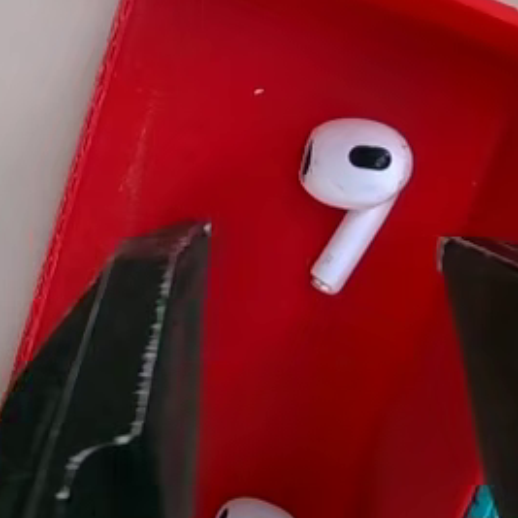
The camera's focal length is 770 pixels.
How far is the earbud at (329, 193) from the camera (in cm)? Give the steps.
True size: about 1.6 cm
Endpoints: (298, 175), (380, 224)
Apparent size = sqrt((380 - 298)^2 + (224 - 175)^2) = 96 px
Depth = focal length * true size / apparent size = 770 * 1.6 / 96 = 12.8 cm
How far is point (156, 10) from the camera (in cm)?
12.1
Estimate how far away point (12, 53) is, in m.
0.119
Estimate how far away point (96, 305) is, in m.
0.076
